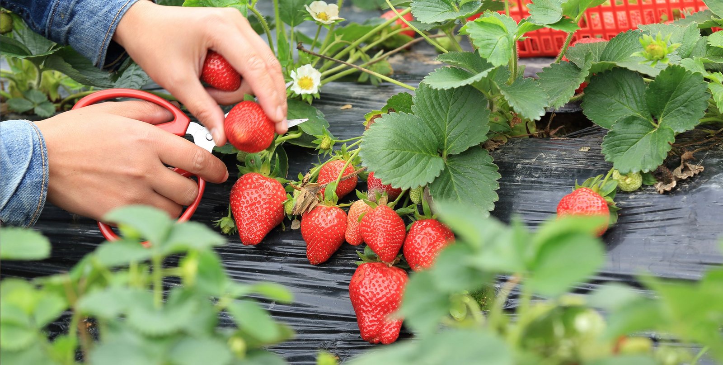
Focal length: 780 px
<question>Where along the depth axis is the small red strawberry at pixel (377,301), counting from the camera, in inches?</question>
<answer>17.2 in.</answer>
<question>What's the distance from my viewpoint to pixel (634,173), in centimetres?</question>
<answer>44.4 cm.</answer>
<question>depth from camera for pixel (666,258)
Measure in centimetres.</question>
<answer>42.0 cm.</answer>
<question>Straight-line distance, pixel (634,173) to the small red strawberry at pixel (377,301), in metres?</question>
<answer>0.162 m.</answer>
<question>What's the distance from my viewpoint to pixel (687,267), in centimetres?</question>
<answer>41.4 cm.</answer>
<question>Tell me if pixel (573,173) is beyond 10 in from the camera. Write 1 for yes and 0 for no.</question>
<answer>1</answer>
